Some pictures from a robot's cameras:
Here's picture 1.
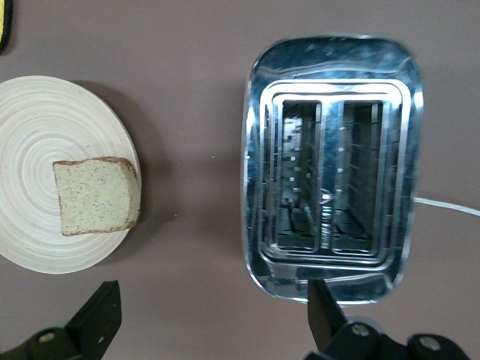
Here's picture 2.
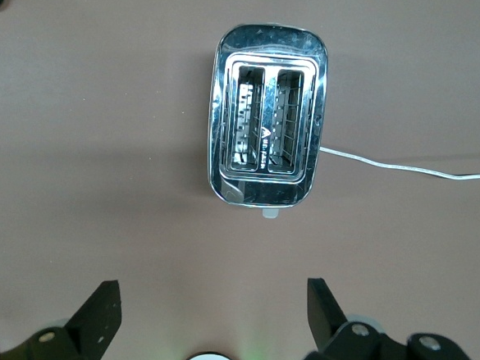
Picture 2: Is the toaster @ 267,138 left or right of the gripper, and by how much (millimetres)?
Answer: 58 mm to the right, more or less.
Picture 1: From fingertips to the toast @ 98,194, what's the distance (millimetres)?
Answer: 359 mm from the fingertips.
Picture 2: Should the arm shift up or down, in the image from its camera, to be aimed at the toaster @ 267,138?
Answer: Go up.
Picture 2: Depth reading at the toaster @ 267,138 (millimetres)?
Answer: It's roughly 435 mm from the lens.
